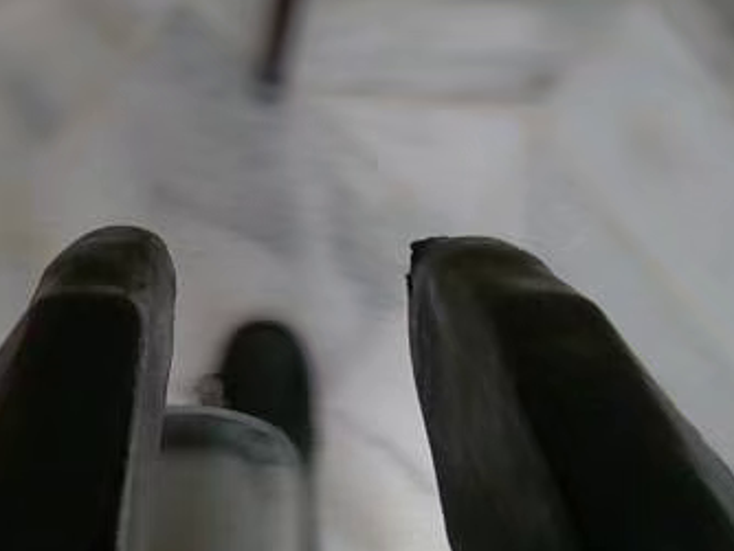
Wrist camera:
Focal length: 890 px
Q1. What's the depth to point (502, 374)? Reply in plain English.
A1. Point (502, 374) has a depth from the camera of 73 mm.

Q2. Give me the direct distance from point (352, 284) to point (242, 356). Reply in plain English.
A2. The vector from point (352, 284) to point (242, 356) has a length of 95 mm.

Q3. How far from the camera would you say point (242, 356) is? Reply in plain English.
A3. From the lens, point (242, 356) is about 622 mm away.

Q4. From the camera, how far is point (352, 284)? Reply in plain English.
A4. Measured from the camera, point (352, 284) is 644 mm away.

